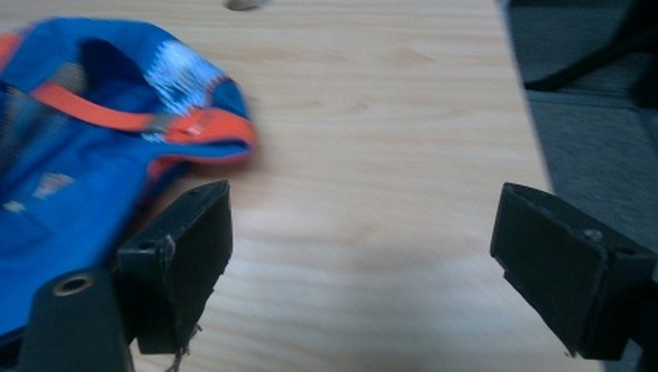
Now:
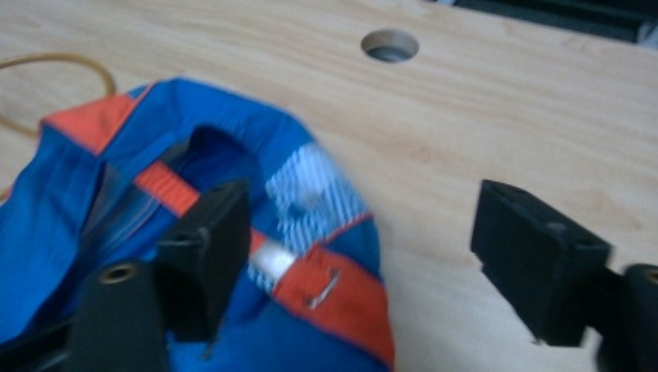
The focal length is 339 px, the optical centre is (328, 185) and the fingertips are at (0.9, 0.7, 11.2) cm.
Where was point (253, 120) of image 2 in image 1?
[124, 33]
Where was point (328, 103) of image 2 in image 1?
[200, 43]
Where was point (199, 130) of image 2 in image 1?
[80, 48]
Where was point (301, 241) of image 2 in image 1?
[185, 110]
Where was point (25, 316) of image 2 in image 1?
out of view
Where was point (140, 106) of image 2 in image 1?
[28, 39]
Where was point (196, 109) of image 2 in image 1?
[75, 33]
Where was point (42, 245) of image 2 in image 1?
out of view
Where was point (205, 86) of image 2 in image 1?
[82, 19]
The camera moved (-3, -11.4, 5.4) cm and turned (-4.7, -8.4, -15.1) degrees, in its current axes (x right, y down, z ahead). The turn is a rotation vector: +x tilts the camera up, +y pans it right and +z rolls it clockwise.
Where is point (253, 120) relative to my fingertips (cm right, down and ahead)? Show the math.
Same point in image 1: (124, 33)
Lens distortion: small
With the camera's turn undone = (124, 33) rotated by (4.7, 8.4, 15.1) degrees = (226, -32)
Shift in y = -32 - 120 = -152 px
Pixels from centre = -32 - 185 = -217 px
Depth = (focal length · move down - pixels from centre · move ahead) / shift = (339 · (-11.4) - (-217) · 5.4) / (-152) = (-3864.6 - (-1171.8)) / (-152) = -2692.8 / (-152) = 17.7 cm
Right of the camera = (x - centre x) · depth / focal length = (253 - 328) · 17.7 / 339 = -3.9 cm
Down from the camera = (y - centre y) · depth / focal length = (120 - 185) · 17.7 / 339 = -3.4 cm
From the fingertips = (right, down, depth) - fingertips = (-3.9, -3.4, 17.7) - (0.9, 0.7, 11.2) = (-4.8, -4.1, 6.5) cm
Between the fingers? no
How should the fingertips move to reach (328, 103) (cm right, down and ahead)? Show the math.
Same point in image 1: (200, 43)
Lens distortion: small
With the camera's turn undone = (200, 43) rotated by (4.7, 8.4, 15.1) degrees = (294, -7)
Shift in y = -7 - 103 = -110 px
Pixels from centre = -7 - 185 = -192 px
Depth = (focal length · move down - pixels from centre · move ahead) / shift = (339 · (-11.4) - (-192) · 5.4) / (-110) = (-3864.6 - (-1036.8)) / (-110) = -2827.8 / (-110) = 25.7 cm
Right of the camera = (x - centre x) · depth / focal length = (328 - 328) · 25.7 / 339 = 0.0 cm
Down from the camera = (y - centre y) · depth / focal length = (103 - 185) · 25.7 / 339 = -6.2 cm
From the fingertips = (right, down, depth) - fingertips = (0.0, -6.2, 25.7) - (0.9, 0.7, 11.2) = (-0.9, -6.9, 14.5) cm
Between the fingers? no
